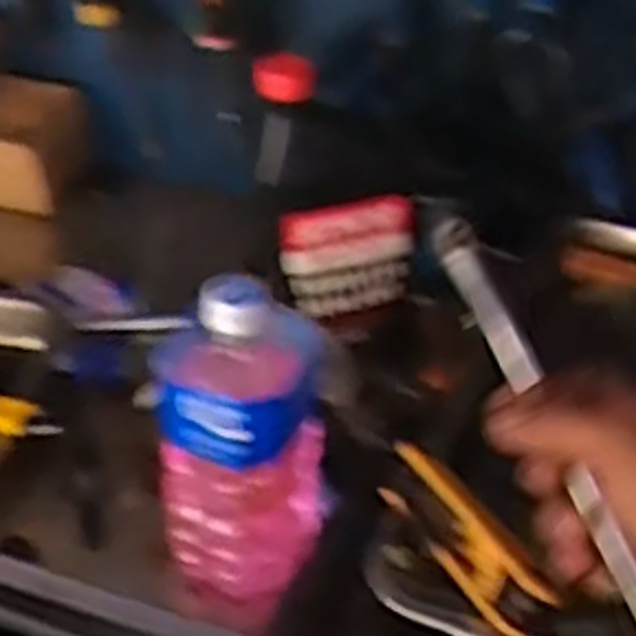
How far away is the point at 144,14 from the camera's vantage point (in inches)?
40.09

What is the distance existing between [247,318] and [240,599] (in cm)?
20.1

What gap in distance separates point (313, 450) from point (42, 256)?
0.396 meters

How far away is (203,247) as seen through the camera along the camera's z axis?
1.117 meters

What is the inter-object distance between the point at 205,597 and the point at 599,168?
39.8cm

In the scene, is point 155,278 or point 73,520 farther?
point 155,278

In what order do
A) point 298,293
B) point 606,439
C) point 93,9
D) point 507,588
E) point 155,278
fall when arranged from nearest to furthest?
point 606,439 < point 507,588 < point 298,293 < point 93,9 < point 155,278

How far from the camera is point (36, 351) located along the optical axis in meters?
0.925

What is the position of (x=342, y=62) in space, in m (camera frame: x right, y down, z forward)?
(0.017, -0.182, 0.882)

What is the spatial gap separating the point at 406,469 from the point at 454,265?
190mm

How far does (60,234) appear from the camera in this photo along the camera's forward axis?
113.5 cm

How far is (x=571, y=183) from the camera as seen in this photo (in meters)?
0.884

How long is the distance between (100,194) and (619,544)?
710 mm

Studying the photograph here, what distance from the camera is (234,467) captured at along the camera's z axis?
0.688 metres

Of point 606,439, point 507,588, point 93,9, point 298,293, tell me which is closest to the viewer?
point 606,439

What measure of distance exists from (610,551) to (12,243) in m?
0.686

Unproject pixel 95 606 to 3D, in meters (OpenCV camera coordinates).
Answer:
(-0.138, 0.179, 0.791)

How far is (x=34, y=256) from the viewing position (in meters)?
1.072

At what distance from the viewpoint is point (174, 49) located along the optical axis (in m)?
1.027

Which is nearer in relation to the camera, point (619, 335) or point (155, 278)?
point (619, 335)

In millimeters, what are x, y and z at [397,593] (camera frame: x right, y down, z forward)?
(44, 151, 688)

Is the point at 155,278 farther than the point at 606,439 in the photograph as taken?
Yes

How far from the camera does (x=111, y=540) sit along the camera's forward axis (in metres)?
0.822
